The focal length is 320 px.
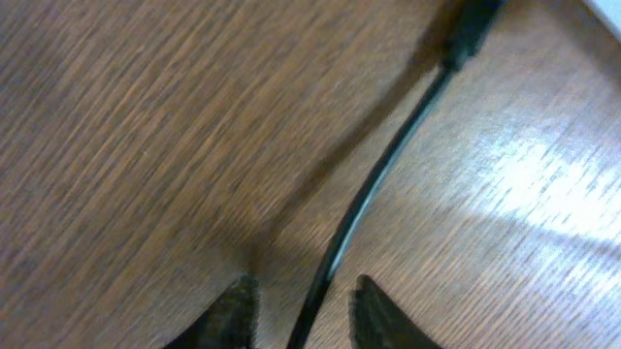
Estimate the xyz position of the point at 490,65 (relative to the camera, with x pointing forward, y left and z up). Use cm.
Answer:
(10.5, -6.1, 3.6)

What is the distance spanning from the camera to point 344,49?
3.98 inches

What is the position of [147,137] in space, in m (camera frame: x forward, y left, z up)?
(0.100, 0.051, 0.012)

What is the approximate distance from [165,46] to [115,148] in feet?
0.118

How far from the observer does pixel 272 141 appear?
103 mm

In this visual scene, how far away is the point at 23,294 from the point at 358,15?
0.465 feet

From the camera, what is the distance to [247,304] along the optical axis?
8.2cm

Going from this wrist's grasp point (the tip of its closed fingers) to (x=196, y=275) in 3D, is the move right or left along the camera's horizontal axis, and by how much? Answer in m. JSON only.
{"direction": "left", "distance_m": 0.037}

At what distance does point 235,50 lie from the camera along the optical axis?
0.324 ft

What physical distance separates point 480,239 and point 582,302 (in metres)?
0.048

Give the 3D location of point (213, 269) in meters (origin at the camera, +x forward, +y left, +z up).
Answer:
(0.106, 0.032, -0.032)

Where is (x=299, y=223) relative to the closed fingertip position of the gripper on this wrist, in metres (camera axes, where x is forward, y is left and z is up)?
(0.011, 0.003, 0.018)

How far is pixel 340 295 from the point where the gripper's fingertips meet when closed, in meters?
0.020

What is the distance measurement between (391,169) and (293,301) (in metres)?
0.057

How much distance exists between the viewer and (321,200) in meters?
0.106

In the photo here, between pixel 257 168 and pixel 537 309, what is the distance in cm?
11.5

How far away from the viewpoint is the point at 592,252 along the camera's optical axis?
114 mm

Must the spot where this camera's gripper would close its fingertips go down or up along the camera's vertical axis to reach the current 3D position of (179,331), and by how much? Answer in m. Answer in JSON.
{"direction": "down", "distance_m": 0.019}

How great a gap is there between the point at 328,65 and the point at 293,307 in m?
0.083

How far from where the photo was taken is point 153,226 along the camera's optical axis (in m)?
0.103

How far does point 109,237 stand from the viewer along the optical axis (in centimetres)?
10.2

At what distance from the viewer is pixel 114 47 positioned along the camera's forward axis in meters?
0.096
